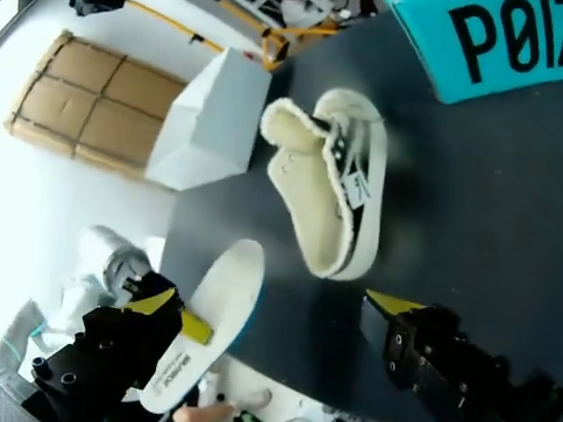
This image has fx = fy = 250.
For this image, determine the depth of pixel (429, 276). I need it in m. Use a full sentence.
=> The range from the camera to pixel (429, 276) is 0.21 m.
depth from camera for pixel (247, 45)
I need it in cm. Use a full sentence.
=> The depth of pixel (247, 45) is 193 cm.
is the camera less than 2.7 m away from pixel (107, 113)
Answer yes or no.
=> Yes
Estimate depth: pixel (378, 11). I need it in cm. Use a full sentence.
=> The camera is separated from pixel (378, 11) by 111 cm.
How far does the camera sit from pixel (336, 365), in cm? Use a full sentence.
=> The distance between the lens and pixel (336, 365) is 25 cm.
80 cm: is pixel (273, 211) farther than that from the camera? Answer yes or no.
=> No
